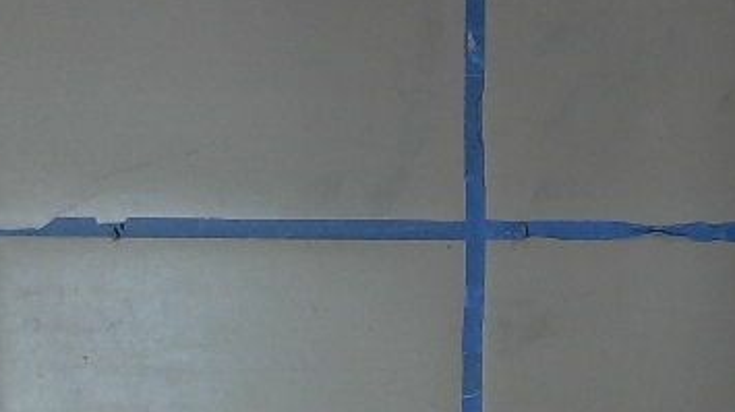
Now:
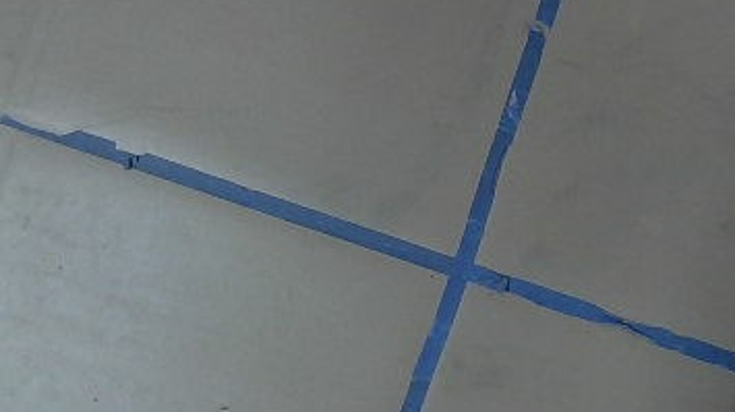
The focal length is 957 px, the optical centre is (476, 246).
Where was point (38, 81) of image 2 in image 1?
[0, 183]
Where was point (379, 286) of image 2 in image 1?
[401, 273]
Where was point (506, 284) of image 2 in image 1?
[525, 230]
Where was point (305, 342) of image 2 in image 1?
[346, 352]
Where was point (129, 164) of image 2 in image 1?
[116, 234]
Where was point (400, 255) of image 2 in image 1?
[411, 236]
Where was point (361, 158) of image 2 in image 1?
[340, 152]
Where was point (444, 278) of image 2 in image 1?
[461, 244]
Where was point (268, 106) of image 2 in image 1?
[231, 132]
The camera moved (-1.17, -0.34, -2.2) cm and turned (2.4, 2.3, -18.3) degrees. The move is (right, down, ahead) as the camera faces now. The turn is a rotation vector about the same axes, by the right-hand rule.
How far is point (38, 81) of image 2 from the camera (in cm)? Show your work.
Same point in image 1: (0, 183)
Lens distortion: small
Corrected for the turn = (0, 183) rotated by (-2.4, -2.3, 18.3) degrees = (-7, 67)
Parallax in x = -7 − 38 = -45 px
Pixels from centre = -7 − 476 = -483 px
Depth = (focal length × move right − pixels from centre × move ahead) / parallax = (957 × (-1.17) − (-483) × (-2.2)) / (-45) = (-1119.69 − 1062.6) / (-45) = -2182.29 / (-45) = 48.5 cm
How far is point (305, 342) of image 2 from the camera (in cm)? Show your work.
Same point in image 1: (346, 352)
Lens distortion: small
Corrected for the turn = (346, 352) rotated by (-2.4, -2.3, 18.3) degrees = (273, 340)
Parallax in x = 273 − 305 = -32 px
Pixels from centre = 273 − 476 = -203 px
Depth = (focal length × move right − pixels from centre × move ahead) / parallax = (957 × (-1.17) − (-203) × (-2.2)) / (-32) = (-1119.69 − 446.6) / (-32) = -1566.29 / (-32) = 48.9 cm
